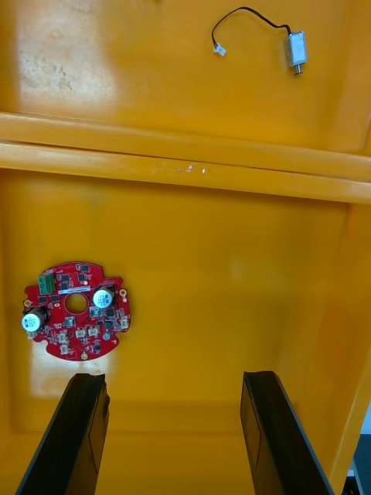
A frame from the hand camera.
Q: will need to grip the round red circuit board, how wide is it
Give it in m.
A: Around 0.090m across.
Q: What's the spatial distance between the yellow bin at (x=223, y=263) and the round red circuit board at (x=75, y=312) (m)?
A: About 0.140m, straight-line.
